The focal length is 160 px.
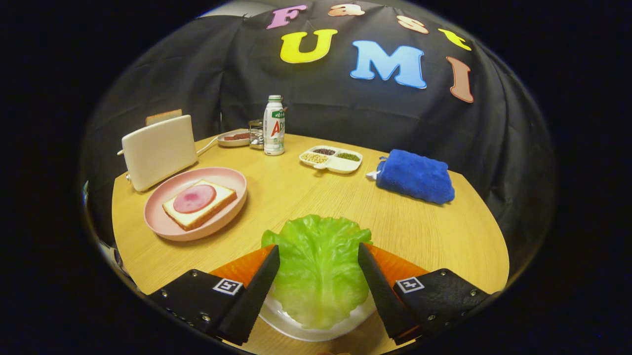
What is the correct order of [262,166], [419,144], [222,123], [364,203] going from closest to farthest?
[364,203]
[262,166]
[419,144]
[222,123]

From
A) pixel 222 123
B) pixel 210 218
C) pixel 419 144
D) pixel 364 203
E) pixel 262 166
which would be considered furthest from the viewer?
pixel 222 123

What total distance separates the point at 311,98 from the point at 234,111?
451 mm

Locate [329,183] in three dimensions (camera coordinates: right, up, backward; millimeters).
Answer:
(17, -7, -326)

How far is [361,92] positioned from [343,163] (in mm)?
403

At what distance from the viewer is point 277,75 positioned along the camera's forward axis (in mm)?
558

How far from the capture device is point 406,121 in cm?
54.3

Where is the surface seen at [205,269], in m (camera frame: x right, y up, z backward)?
(-0.139, -0.123, -0.120)

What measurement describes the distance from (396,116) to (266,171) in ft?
1.804

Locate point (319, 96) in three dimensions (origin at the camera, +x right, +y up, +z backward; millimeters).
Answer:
(-4, 410, -585)

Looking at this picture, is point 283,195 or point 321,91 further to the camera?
point 321,91

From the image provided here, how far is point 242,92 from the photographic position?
640 millimetres

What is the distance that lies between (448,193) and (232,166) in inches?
20.65

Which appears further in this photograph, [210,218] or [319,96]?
[319,96]

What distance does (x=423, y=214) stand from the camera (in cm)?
24.7

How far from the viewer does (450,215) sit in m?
0.240

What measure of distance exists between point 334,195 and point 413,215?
155mm

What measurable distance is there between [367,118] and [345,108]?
0.102 meters

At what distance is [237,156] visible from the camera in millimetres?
441

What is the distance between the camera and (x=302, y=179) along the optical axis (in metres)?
0.346

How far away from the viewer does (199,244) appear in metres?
0.152

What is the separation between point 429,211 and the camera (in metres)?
0.253

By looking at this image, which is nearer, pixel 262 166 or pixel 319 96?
pixel 262 166
